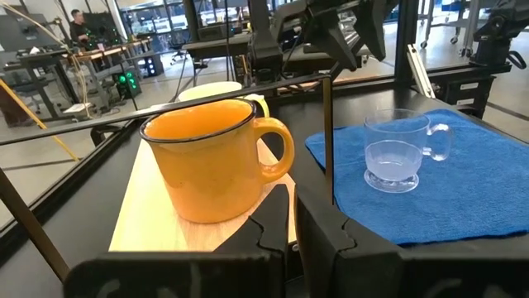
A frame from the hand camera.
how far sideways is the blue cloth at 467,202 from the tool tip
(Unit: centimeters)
I'd say 21.1 centimeters to the right.
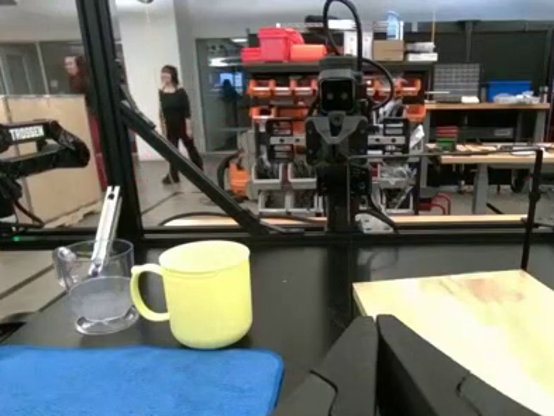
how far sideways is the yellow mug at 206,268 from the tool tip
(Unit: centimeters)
I'd say 13.4 centimeters to the left.
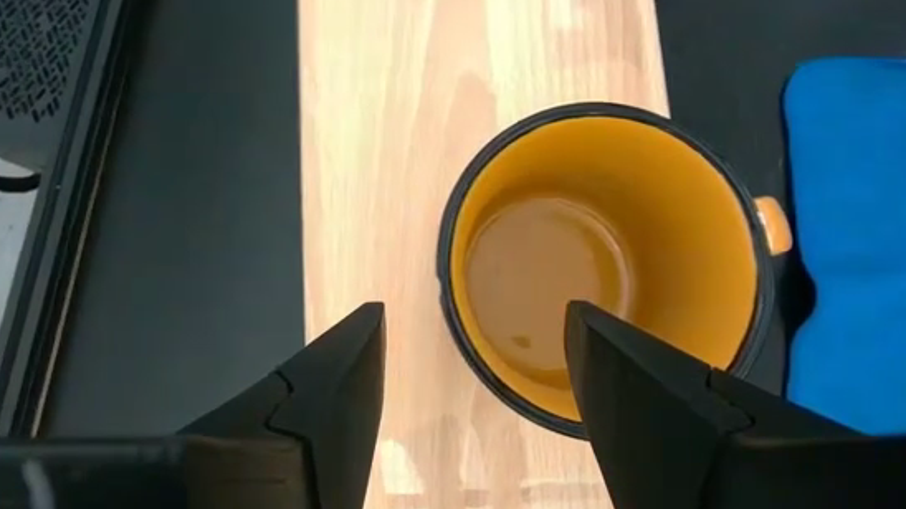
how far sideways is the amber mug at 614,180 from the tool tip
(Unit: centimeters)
I'd say 6.1 centimeters to the right.
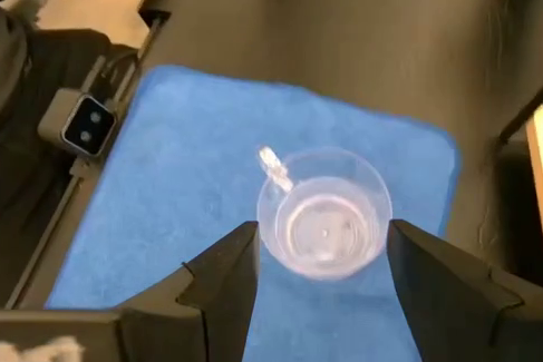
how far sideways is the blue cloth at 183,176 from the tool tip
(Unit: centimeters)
I'd say 10.1 centimeters to the left.
